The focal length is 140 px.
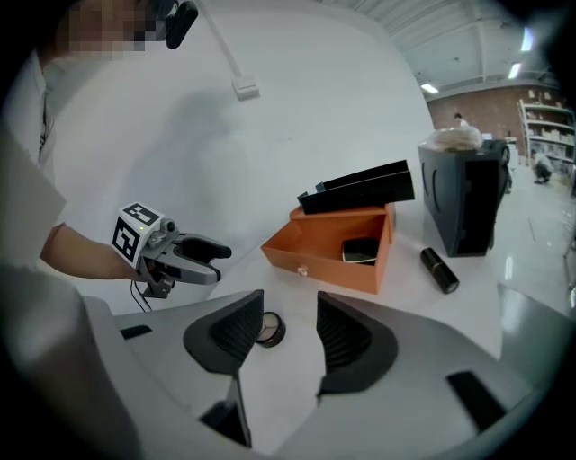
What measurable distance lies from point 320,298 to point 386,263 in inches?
6.27

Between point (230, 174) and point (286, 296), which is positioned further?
point (230, 174)

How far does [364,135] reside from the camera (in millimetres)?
613

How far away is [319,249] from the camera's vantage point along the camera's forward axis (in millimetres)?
311

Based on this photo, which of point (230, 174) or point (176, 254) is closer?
point (176, 254)

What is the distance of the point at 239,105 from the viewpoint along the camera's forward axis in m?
0.406

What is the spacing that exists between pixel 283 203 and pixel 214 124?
41.2 centimetres

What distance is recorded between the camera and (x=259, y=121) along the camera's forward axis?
0.447 m

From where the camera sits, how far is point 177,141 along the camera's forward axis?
14.40 inches

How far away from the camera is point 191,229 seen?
45.3cm

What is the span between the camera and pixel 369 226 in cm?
25.3

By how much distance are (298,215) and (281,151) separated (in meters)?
0.305

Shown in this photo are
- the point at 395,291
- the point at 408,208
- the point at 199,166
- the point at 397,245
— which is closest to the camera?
the point at 395,291

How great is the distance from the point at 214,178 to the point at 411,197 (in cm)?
55.5

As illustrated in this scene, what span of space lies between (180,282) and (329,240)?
0.620 metres

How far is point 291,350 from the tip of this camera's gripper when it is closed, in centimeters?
9.5

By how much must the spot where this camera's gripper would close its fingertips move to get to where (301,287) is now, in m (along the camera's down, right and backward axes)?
(0.054, 0.029, -0.118)

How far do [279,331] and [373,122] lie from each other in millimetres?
1016

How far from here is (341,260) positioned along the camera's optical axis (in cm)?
25.5

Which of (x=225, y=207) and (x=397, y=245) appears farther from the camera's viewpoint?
(x=225, y=207)

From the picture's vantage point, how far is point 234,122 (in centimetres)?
41.9

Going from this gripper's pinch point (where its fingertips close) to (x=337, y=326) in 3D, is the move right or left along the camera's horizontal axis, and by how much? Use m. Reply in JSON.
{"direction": "right", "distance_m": 0.038}

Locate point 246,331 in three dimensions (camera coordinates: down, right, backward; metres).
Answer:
(0.066, -0.027, -0.070)

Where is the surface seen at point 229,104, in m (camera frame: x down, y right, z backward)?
(-0.466, -0.228, -0.393)

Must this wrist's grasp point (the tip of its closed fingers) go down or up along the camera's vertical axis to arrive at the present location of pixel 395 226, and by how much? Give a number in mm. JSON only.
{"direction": "up", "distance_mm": 51}

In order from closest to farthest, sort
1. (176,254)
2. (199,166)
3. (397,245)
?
1. (176,254)
2. (397,245)
3. (199,166)

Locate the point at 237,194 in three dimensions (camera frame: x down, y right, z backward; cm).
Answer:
(-11.8, -19.6, -48.5)
